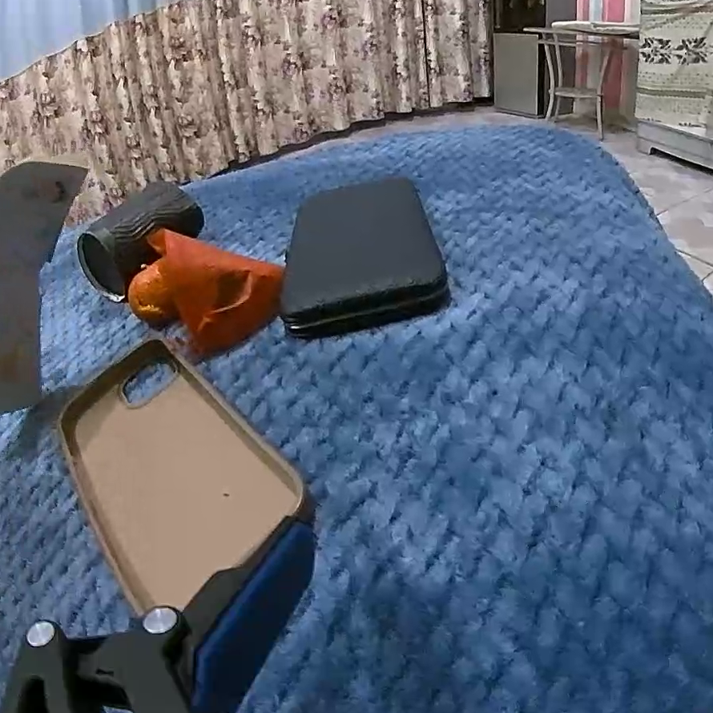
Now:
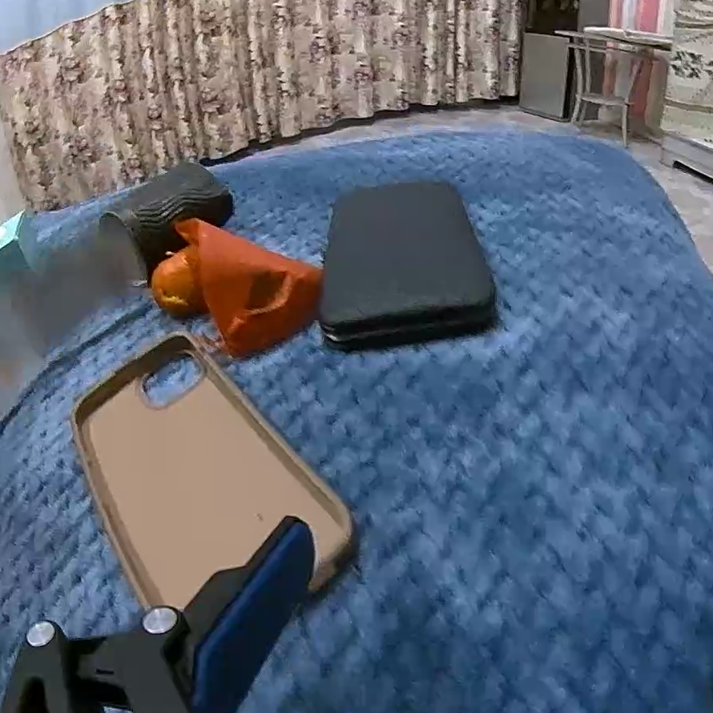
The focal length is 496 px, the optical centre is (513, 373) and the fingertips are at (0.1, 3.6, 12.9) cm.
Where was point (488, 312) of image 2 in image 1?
[439, 291]
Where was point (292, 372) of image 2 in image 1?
[257, 363]
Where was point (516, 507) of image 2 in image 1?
[463, 469]
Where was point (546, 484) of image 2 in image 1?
[493, 446]
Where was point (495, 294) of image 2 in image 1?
[446, 274]
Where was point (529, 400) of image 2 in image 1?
[477, 369]
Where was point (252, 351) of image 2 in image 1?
[222, 348]
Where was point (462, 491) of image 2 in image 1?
[414, 459]
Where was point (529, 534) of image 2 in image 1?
[477, 494]
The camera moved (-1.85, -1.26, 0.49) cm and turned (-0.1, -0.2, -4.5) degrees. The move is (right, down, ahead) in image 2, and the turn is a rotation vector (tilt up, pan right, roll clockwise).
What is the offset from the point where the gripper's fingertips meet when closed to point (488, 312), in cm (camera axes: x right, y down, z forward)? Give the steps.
Same point in image 1: (439, 291)
Lens distortion: small
Without the rotation = (439, 291) rotated by (0.1, 0.2, 4.5) degrees = (447, 285)
Disparity in x = 447 - 488 = -41 px
Pixels from centre = 447 - 513 = -66 px
Depth = (focal length * move right - pixels from centre * move ahead) / disparity = (496 * (-1.85) - (-66) * 0.49) / (-41) = (-917.6 - (-32.34)) / (-41) = -885.26 / (-41) = 21.6 cm
Right of the camera = (x - centre x) * depth / focal length = (488 - 513) * 21.6 / 496 = -1.1 cm
Down from the camera = (y - centre y) * depth / focal length = (312 - 373) * 21.6 / 496 = -2.7 cm
From the fingertips = (right, down, depth) - fingertips = (-1.1, -2.7, 21.6) - (0.1, 3.6, 12.9) = (-1.2, -6.3, 8.7) cm
Between the fingers? no
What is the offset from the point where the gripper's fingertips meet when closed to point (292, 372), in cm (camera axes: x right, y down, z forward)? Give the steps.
Same point in image 1: (257, 363)
Lens distortion: too large to triangulate
Depth by eye ~ 18.8 cm
Right of the camera ~ -9.0 cm
Down from the camera ~ 0.0 cm
From the fingertips = (right, down, depth) - fingertips = (-9.0, 0.0, 18.8) - (0.1, 3.6, 12.9) = (-9.1, -3.6, 5.9) cm
Between the fingers? no
